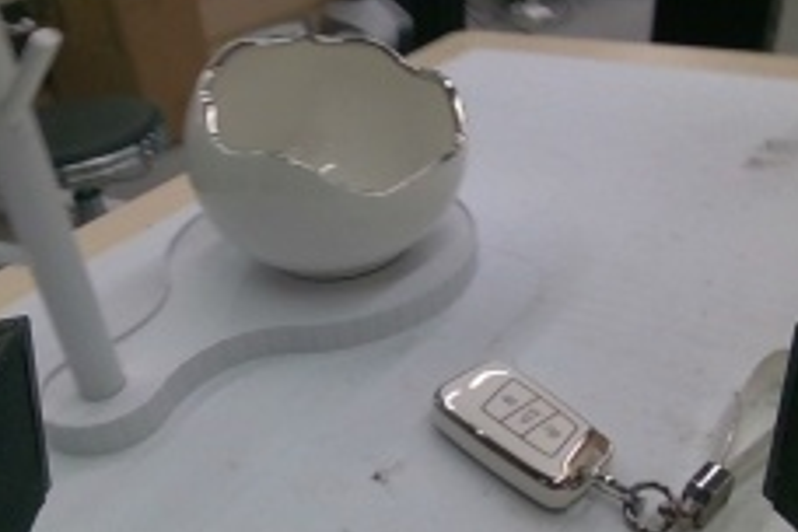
For grasp planning, which is the physically smaller object: the bowl seen at x=327, y=141 or the silver key fob?
The silver key fob

In the image, is the silver key fob down or up with respect to the bowl seen at x=327, y=141?
Down

How does the silver key fob compare with the bowl seen at x=327, y=141 in distance from the camera? Answer closer or farther.
Closer

Pretend the robot grabs the silver key fob and brings it to the bowl seen at x=327, y=141. Does the gripper carry it left or right in the frame?
Left

